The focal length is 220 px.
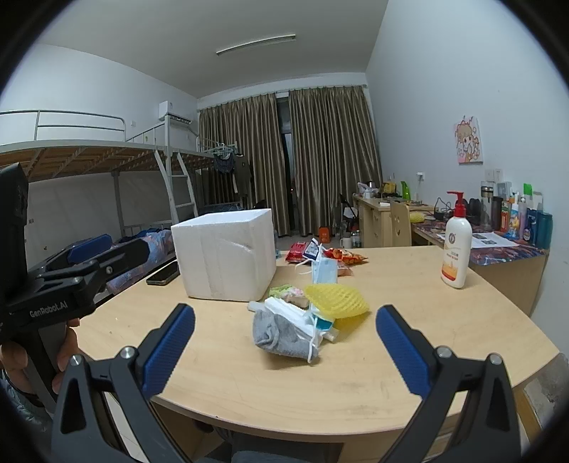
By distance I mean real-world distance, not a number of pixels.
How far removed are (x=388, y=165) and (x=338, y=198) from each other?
3.381 ft

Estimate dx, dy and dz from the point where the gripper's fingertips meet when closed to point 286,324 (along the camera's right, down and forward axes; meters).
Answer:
(0.001, 0.068, 0.138)

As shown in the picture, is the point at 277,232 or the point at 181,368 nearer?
the point at 181,368

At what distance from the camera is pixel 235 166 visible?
331.3cm

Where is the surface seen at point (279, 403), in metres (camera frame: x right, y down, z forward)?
(-0.005, 0.171, 0.186)

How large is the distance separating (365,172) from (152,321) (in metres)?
3.700

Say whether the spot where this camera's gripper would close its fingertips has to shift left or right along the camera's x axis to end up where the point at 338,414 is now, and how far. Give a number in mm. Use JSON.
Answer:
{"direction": "right", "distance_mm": 53}

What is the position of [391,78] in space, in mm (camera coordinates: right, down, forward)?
(1336, -2048, 1906)

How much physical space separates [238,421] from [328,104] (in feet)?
13.322

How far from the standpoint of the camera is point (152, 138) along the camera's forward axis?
101.36 inches

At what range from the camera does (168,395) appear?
0.184m

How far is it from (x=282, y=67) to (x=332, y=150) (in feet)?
5.732

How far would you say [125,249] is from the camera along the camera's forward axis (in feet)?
0.387

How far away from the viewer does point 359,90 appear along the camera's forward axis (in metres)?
3.009

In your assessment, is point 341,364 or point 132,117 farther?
point 132,117

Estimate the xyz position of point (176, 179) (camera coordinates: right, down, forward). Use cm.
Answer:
(-181.1, -105.4, 323.1)

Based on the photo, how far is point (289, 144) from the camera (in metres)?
3.689

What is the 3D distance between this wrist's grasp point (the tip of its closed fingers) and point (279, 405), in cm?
14.5

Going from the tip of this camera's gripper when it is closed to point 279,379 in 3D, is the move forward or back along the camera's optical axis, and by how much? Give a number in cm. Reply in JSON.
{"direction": "forward", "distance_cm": 9.1}

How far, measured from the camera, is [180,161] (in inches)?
78.38

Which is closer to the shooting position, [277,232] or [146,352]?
[146,352]

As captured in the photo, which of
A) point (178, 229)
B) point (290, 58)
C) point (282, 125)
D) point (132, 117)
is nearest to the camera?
point (178, 229)

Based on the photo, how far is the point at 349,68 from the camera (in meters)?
2.825

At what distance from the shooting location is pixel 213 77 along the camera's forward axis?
112.07 inches

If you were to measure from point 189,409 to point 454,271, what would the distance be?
501mm

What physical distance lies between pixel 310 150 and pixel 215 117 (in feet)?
6.568

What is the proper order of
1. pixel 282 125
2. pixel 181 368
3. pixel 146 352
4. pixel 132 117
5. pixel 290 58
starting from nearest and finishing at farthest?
1. pixel 146 352
2. pixel 181 368
3. pixel 132 117
4. pixel 290 58
5. pixel 282 125
